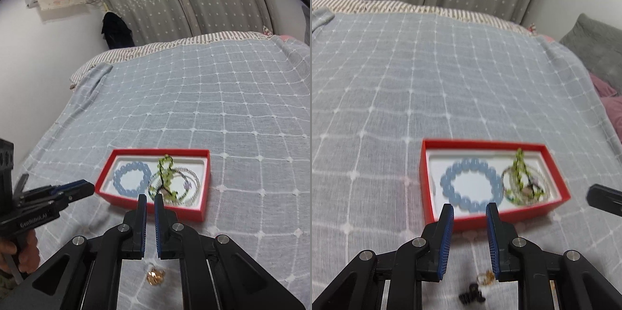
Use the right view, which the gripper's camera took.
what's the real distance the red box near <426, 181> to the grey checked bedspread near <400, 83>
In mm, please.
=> 290 mm
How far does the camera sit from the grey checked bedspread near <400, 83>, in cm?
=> 35.6 cm
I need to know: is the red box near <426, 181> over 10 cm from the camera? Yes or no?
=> yes
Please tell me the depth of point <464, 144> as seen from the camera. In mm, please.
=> 210 mm
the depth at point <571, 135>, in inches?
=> 16.9 in
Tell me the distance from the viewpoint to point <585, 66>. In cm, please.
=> 95.2 cm
